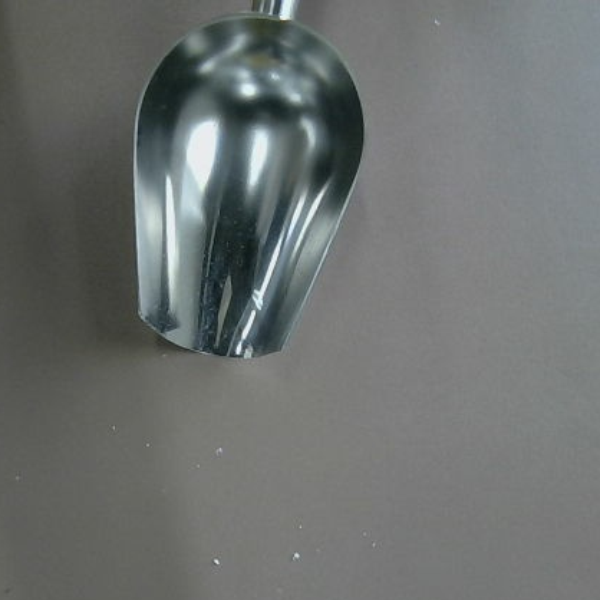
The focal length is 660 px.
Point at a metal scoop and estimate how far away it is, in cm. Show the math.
Location: (251, 128)
Opposite edges: (135, 178), (353, 178)
Apparent span = 353 - 135 = 218 px
Actual span ≈ 9.6 cm
Distance = focal length · actual span / apparent span = 660 · 9.6 / 218 = 29.1 cm
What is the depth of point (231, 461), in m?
0.327
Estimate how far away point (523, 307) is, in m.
0.318
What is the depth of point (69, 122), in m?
0.321
